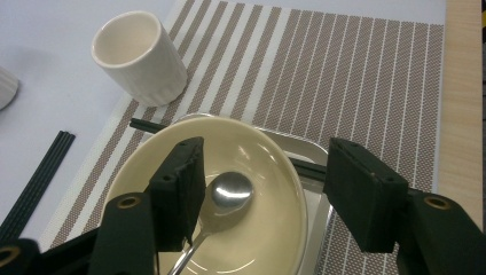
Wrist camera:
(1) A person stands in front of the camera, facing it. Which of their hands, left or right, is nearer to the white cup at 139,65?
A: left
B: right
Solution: B
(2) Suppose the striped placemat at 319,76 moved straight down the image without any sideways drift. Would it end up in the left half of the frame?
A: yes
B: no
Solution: B
